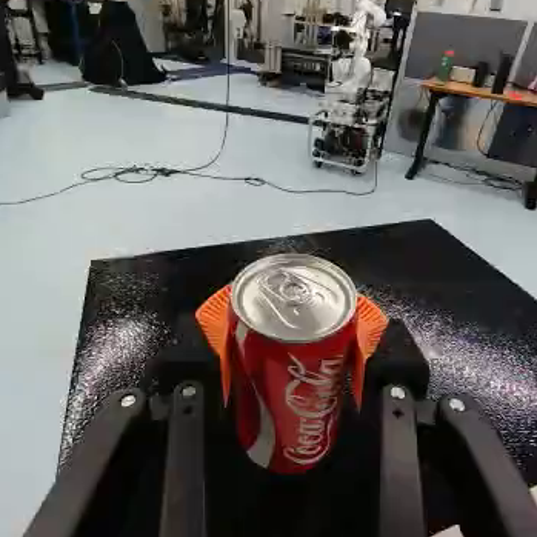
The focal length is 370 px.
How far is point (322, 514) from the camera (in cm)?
22.7
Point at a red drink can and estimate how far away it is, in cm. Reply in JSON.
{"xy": [293, 383], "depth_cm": 16.5}
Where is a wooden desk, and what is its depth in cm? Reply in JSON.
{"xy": [505, 94], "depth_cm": 256.1}
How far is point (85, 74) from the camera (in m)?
4.929
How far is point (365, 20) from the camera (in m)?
2.464
